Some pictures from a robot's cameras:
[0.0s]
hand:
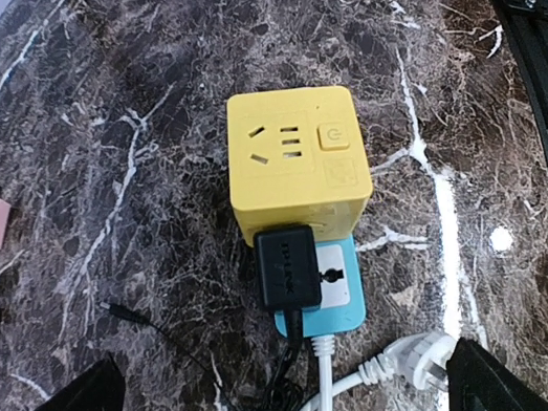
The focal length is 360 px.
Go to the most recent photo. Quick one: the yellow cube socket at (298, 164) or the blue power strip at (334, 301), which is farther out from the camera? The blue power strip
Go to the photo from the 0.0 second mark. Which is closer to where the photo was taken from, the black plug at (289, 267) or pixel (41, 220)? The black plug at (289, 267)
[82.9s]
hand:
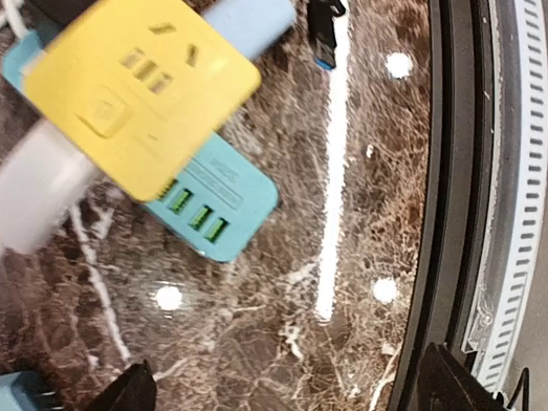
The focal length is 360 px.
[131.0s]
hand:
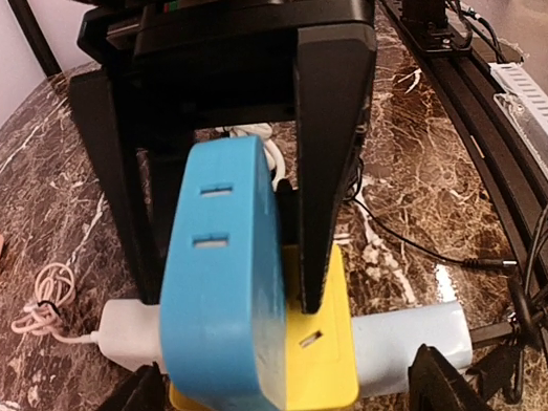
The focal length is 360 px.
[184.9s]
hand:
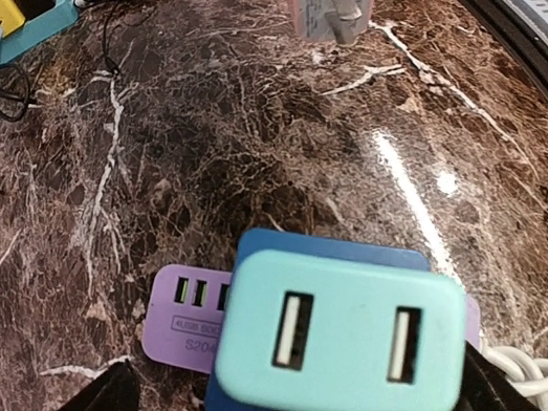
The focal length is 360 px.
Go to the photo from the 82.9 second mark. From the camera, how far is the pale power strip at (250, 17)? About 12.7 centimeters
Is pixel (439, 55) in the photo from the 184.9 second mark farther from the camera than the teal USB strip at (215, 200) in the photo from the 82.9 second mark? Yes
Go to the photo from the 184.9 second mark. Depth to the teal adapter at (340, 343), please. About 5.2 centimeters
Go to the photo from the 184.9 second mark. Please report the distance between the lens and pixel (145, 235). About 21.1 centimeters
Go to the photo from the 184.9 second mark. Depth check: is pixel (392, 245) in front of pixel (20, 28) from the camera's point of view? Yes
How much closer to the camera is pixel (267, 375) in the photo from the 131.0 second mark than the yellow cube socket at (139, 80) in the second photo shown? 3.5 centimeters
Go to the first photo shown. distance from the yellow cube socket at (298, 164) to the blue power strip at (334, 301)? About 8.0 centimeters
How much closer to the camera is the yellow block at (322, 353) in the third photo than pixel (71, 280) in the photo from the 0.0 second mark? 13.8 centimeters
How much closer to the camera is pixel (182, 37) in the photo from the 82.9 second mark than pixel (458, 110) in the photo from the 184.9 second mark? 12.4 centimeters
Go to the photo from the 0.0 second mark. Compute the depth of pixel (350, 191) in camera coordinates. About 14.4 centimeters
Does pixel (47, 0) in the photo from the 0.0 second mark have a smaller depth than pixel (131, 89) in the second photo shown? No
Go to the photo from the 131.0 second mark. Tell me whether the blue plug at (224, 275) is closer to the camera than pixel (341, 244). Yes
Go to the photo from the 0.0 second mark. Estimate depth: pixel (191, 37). About 31.2 centimeters
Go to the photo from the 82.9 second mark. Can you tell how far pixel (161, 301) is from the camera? About 20.8 centimeters
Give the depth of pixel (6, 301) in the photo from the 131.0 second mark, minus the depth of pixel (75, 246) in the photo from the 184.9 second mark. 4.1 centimeters
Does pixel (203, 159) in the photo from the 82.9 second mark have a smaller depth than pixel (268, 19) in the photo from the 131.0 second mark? No
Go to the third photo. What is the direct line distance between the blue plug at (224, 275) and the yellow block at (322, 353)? About 5.6 centimeters
